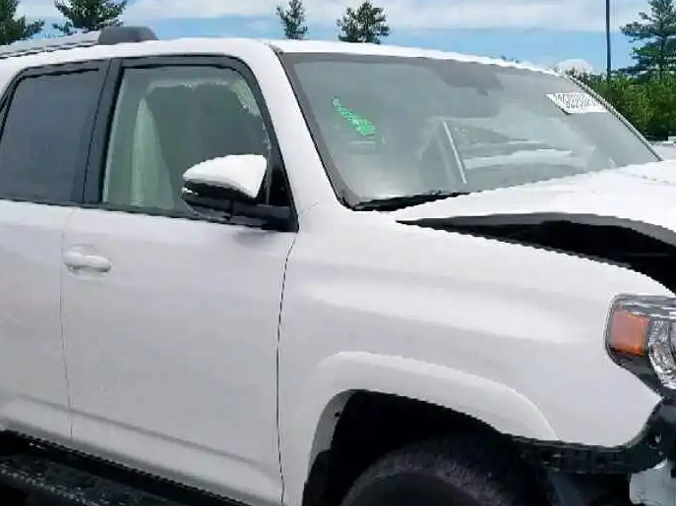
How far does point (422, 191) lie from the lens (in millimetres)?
3936

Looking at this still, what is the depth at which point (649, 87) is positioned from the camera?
79.2m

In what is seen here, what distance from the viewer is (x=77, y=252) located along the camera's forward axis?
459 cm

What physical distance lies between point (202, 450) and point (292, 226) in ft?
2.65

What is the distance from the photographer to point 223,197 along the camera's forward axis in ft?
12.2

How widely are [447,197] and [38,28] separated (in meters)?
76.4

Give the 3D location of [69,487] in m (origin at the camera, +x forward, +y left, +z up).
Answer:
(4.69, 0.94, -0.83)

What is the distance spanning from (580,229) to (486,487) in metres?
0.68

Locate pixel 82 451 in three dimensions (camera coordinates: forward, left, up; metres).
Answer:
(4.75, 0.91, -0.71)

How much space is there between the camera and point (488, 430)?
3216 millimetres

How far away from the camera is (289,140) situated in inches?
155

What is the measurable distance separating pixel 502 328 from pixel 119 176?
1.98m

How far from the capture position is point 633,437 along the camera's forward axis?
279cm

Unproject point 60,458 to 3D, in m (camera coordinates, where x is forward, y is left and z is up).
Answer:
(5.01, 1.04, -0.78)

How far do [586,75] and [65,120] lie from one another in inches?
93.4

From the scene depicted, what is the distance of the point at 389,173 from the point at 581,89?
1519mm

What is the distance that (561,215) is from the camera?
3.21 meters

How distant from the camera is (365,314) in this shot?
3437 mm
